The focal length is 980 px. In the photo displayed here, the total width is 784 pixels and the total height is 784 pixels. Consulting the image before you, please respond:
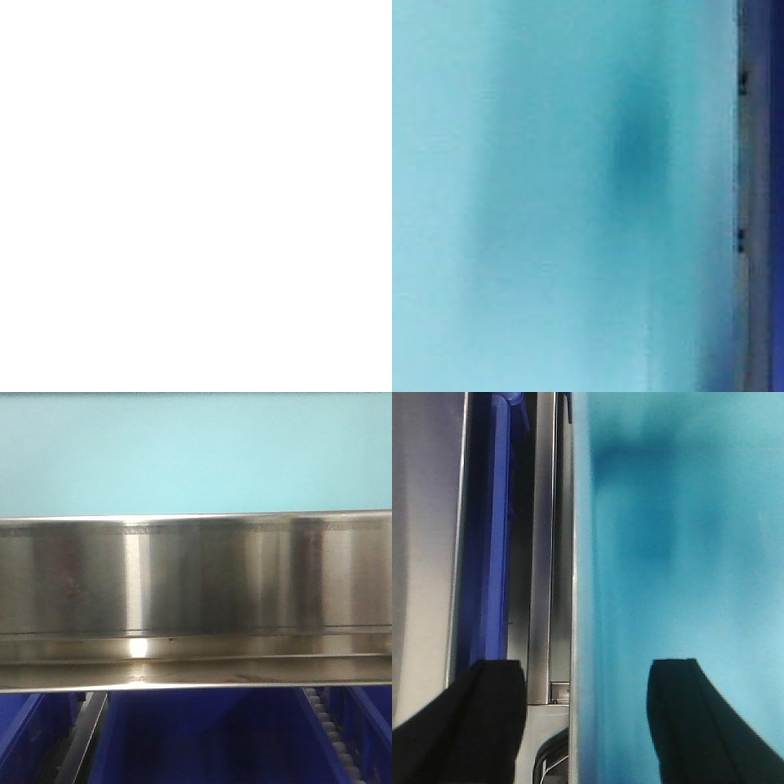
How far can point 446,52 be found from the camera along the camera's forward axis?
221mm

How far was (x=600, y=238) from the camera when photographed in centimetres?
21.4

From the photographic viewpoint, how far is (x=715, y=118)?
6.14 inches

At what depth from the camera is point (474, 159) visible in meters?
0.22

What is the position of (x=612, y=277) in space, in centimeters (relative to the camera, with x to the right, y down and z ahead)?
(0.5, 1.8, 21.3)

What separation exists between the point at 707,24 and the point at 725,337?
0.05 metres

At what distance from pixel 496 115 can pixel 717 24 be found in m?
0.07

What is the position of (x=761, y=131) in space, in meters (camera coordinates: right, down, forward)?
(0.029, -0.011, 0.161)

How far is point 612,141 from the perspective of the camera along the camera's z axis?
0.712 feet

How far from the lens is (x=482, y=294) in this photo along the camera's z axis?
8.39 inches

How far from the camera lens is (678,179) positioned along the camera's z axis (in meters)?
0.21

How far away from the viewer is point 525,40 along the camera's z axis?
0.22 meters

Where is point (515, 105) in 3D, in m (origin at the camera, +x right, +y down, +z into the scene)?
(-0.015, -0.019, 0.218)

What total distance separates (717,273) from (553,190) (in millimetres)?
67

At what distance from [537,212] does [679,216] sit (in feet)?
0.10

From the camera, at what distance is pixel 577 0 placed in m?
0.22
